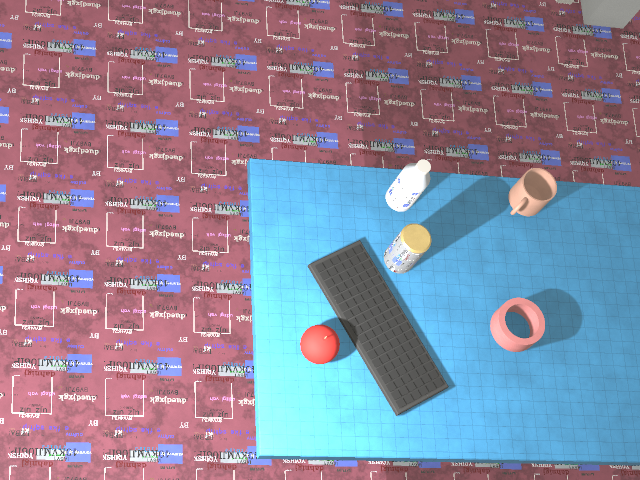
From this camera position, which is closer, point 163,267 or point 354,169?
point 354,169

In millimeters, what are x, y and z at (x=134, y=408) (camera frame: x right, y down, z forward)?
(-465, 422, 3593)

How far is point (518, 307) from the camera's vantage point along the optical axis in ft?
9.915

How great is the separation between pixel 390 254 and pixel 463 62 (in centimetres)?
144.1

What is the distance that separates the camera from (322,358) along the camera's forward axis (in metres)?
2.831

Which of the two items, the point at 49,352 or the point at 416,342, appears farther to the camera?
the point at 49,352

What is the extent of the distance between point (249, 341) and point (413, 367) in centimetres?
90.8

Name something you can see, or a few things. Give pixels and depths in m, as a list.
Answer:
- bottle (408, 185): 2.965 m

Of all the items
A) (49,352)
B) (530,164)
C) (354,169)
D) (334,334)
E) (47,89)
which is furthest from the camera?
(530,164)

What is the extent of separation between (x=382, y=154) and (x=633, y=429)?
1326 millimetres

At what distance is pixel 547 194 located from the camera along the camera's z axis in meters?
3.142

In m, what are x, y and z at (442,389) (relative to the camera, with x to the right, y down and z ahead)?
(0.249, 0.304, 2.919)

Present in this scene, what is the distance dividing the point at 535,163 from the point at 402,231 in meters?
1.380

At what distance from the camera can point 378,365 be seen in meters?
2.898

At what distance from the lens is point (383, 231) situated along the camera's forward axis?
303.9 centimetres

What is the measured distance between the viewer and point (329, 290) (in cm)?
293.6

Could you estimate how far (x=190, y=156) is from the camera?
153.80 inches

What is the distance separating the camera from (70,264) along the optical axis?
3.695 m
